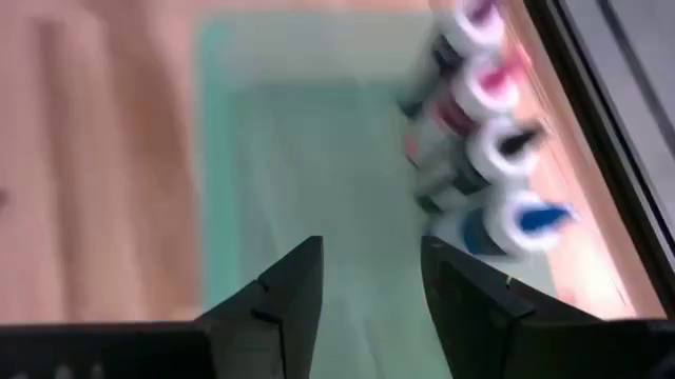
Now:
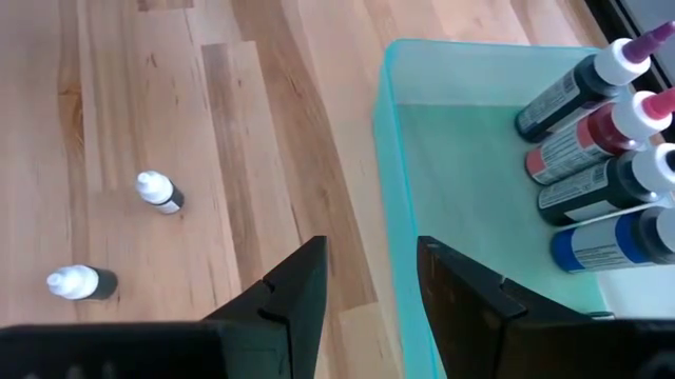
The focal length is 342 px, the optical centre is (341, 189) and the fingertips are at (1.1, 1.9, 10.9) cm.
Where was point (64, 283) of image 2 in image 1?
out of view
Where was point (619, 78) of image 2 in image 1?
[467, 49]
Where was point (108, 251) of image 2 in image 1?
out of view
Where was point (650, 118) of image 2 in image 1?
[489, 98]
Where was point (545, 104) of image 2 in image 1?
[416, 78]
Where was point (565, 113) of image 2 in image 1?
[431, 88]
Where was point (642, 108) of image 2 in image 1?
[481, 87]
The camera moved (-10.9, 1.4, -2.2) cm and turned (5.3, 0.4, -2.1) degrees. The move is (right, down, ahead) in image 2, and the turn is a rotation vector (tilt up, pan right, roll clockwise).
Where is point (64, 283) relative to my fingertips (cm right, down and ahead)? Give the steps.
Match in image 1: out of view, so can't triangulate
Depth ≈ 17.3 cm
Right of the camera ≈ -14.2 cm
Down from the camera ≈ 4.8 cm
From the fingertips = (right, down, depth) − fingertips = (-14.2, 4.8, 17.3) − (1.1, 1.9, 10.9) = (-15.3, 2.9, 6.4) cm
Would closing now pinch that exact spot? no
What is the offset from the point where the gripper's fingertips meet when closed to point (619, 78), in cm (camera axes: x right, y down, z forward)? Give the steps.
Match in image 1: (467, 49)
Lens distortion: small
With the camera's turn undone = (467, 49) rotated by (-5.3, -0.4, 2.1) degrees = (465, 89)
Parallax in x = 465 − 619 = -154 px
Pixels from centre = 465 − 341 = 124 px
Depth = (focal length × move right − pixels from centre × move ahead) / parallax = (342 × (-10.9) − 124 × (-2.2)) / (-154) = (-3727.8 − (-272.8)) / (-154) = -3455 / (-154) = 22.4 cm
Right of the camera ≈ 18.5 cm
Down from the camera ≈ -7.4 cm
From the fingertips = (right, down, depth) − fingertips = (18.5, -7.4, 22.4) − (1.1, 1.9, 10.9) = (17.4, -9.3, 11.5) cm
Would closing now pinch that exact spot? no
